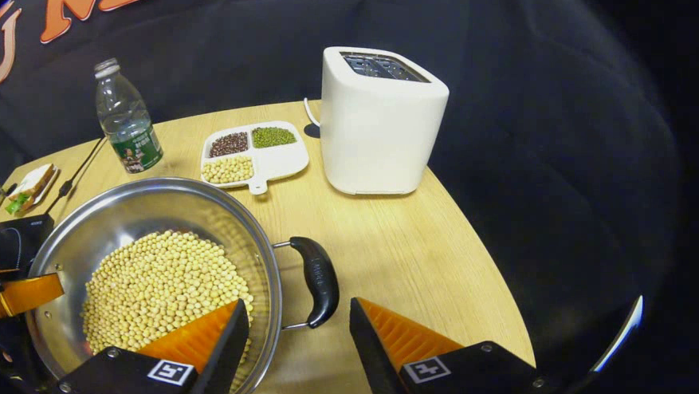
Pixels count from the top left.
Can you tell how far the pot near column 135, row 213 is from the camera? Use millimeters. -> Approximately 194 millimeters
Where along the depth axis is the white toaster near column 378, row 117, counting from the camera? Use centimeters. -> Approximately 22.9 centimeters
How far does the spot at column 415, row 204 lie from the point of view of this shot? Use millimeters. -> Approximately 310 millimeters
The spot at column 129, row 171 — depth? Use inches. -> Approximately 8.6 inches
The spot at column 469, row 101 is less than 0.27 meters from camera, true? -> No
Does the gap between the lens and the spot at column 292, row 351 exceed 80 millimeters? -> Yes
